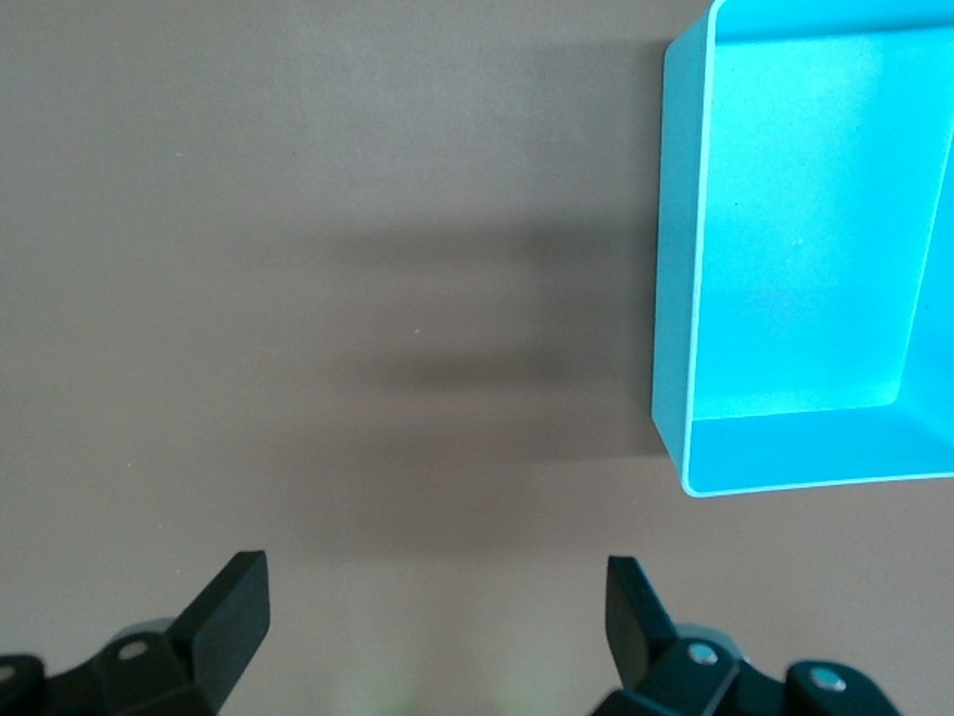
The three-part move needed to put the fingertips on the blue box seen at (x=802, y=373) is 29.1 cm to the right, 1.0 cm up and 33.1 cm forward.
